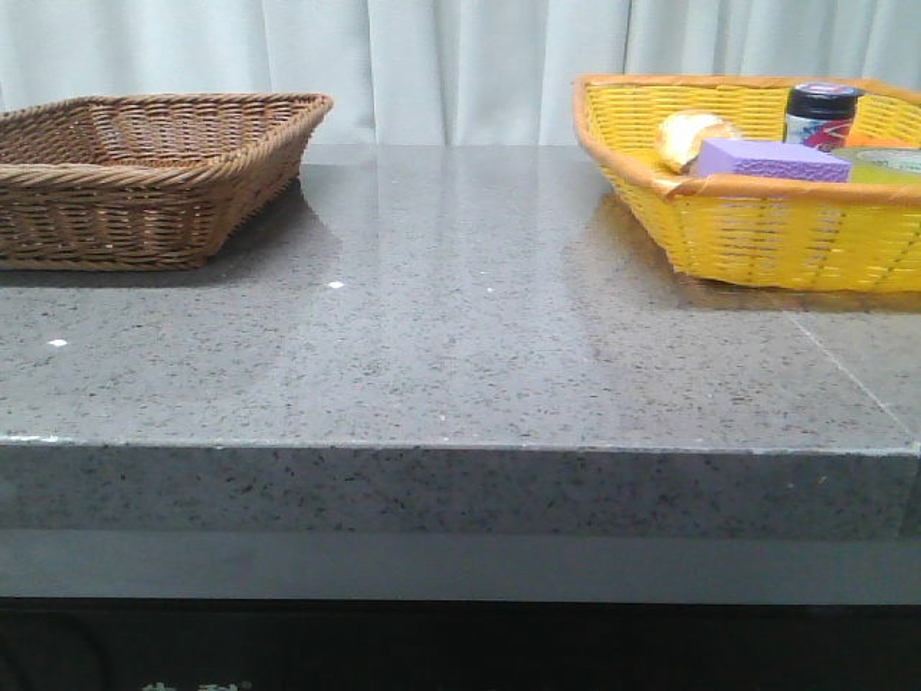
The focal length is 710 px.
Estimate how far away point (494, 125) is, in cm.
83.1
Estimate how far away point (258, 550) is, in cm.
29.4
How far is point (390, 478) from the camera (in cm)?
25.6
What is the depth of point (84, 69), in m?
0.815
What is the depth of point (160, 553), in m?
0.295
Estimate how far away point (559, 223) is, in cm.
85.9
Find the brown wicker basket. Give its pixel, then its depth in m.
(251, 146), 0.669 m
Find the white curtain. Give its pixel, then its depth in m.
(392, 72), 0.798 m
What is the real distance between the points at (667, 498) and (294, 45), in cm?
71.2
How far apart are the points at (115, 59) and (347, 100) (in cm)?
26.9
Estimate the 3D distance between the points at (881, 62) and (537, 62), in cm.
38.0
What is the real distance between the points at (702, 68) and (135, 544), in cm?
78.1
